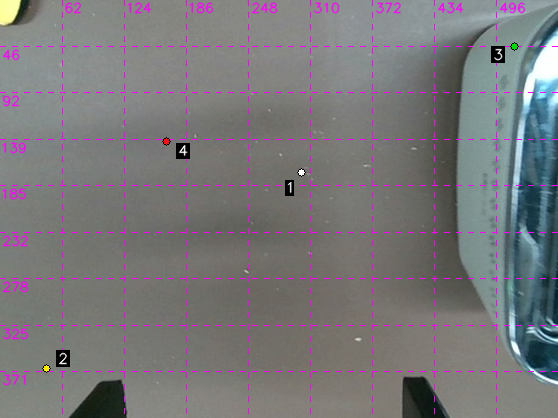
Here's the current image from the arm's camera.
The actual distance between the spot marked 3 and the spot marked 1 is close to 23.6 centimetres.
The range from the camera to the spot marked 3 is 27.8 centimetres.
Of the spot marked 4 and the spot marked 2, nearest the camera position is the spot marked 4.
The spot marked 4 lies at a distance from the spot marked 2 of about 34.8 centimetres.
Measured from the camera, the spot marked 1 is 47.1 centimetres away.
